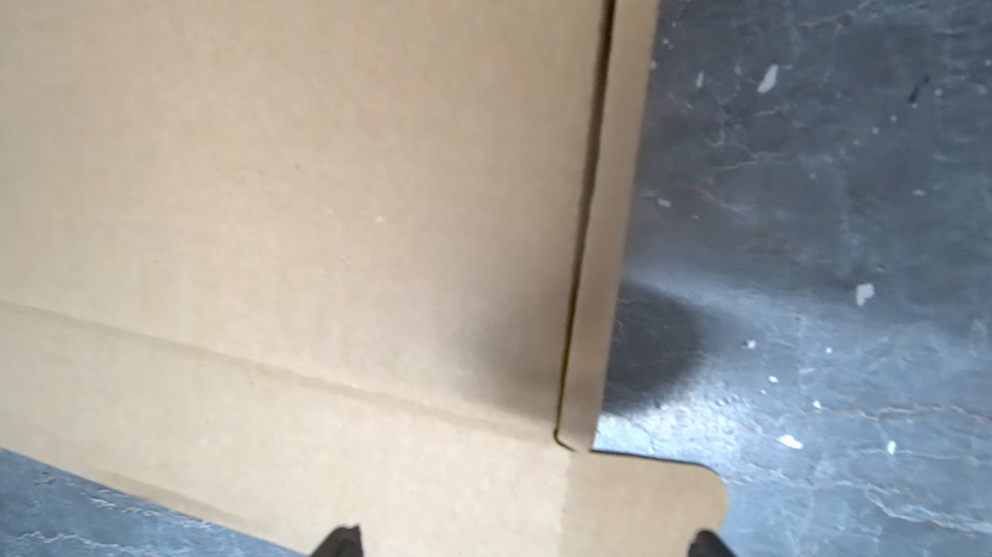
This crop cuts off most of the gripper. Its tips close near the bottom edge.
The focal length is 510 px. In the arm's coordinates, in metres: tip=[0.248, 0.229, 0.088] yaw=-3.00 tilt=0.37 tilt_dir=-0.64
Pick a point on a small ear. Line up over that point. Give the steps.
Small ear: at (619, 524)
Going straight down, the gripper lands at: (572, 444)
Offset right in the image: about 0.012 m
Offset up in the image: about -0.022 m
Image right, in the arm's axes = (cos(yaw), sin(yaw)) = (cos(-3.00), sin(-3.00)) = (-0.990, -0.141)
Image up, in the arm's axes = (-sin(yaw), cos(yaw)) = (0.141, -0.990)
Move = offset right * image right + offset up * image up = 0.012 * (-0.990, -0.141) + (-0.022) * (0.141, -0.990) = (-0.015, 0.020) m
Goal = tip + move = (0.248, 0.229) + (-0.015, 0.020) = (0.233, 0.249) m
Length of the move = sqrt((-0.015)^2 + 0.020^2) = 0.025 m
Lined up before moving (within 0.02 m)? 0.025 >= 0.02, so no
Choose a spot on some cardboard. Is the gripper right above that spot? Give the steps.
Cardboard: at (240, 63)
Going straight down, the gripper lands at: (572, 444)
Offset right in the image: about -0.082 m
Offset up in the image: about 0.088 m
Image right, in the arm's axes = (cos(yaw), sin(yaw)) = (cos(-3.00), sin(-3.00)) = (-0.990, -0.141)
Image up, in the arm's axes = (-sin(yaw), cos(yaw)) = (0.141, -0.990)
Move = offset right * image right + offset up * image up = -0.082 * (-0.990, -0.141) + 0.088 * (0.141, -0.990) = (0.094, -0.076) m
Goal = tip + move = (0.248, 0.229) + (0.094, -0.076) = (0.342, 0.153) m
Length of the move = sqrt(0.094^2 + (-0.076)^2) = 0.121 m
Lined up (within 0.02 m)? 0.121 >= 0.02, so no
